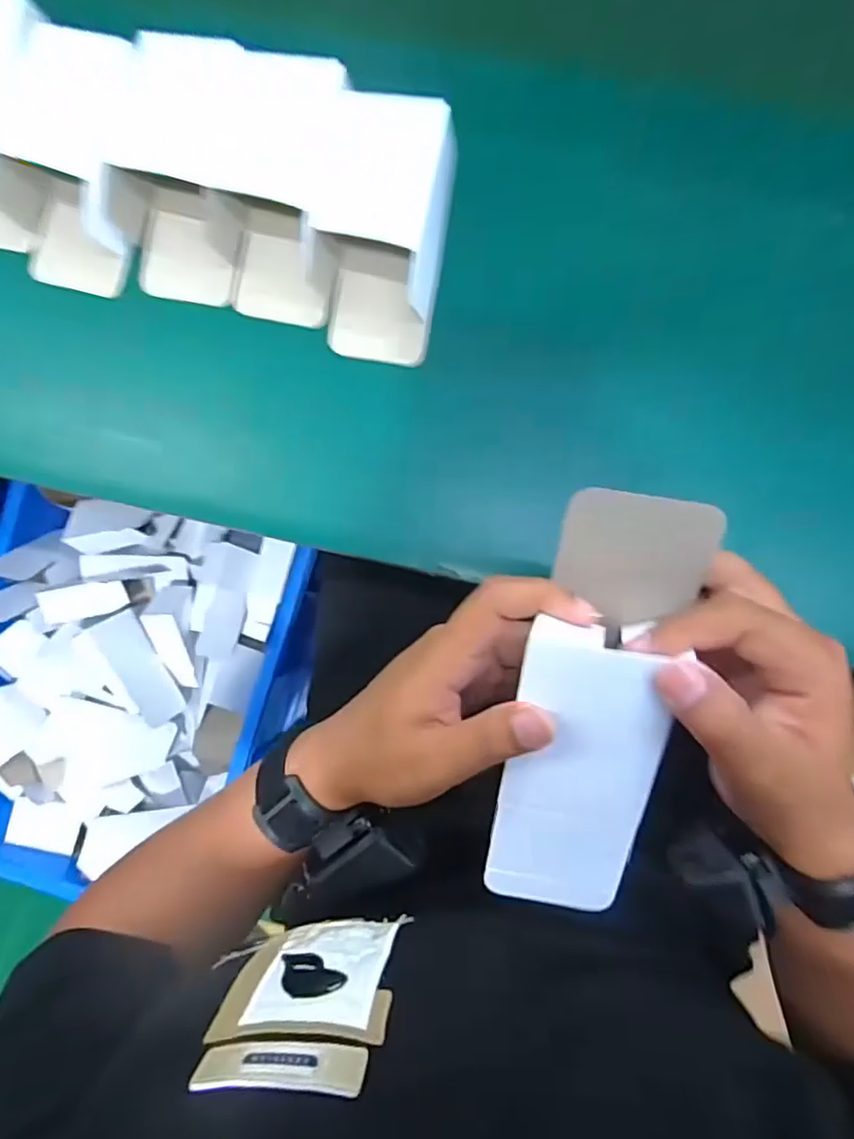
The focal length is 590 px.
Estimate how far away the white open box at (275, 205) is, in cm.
37.6
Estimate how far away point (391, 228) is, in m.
0.346
